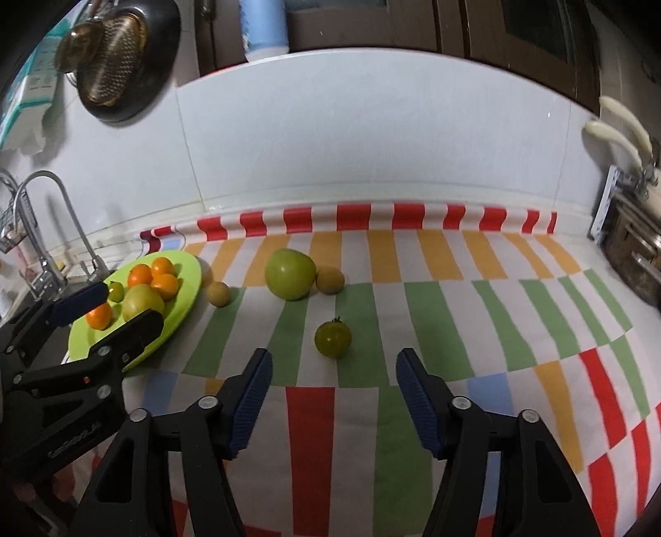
<question>Seen from the camera, does reaching the pale yellow-green fruit located at column 143, row 302 from its right put the hand between the small tan round fruit located at column 329, row 280 and the pale yellow-green fruit located at column 143, row 302?</question>
<answer>yes</answer>
<question>Rotate this picture by 180°. Which side is the pale yellow-green fruit located at column 143, row 302 on relative to the small tan round fruit located at column 329, row 280, right or left?</question>
<answer>right</answer>
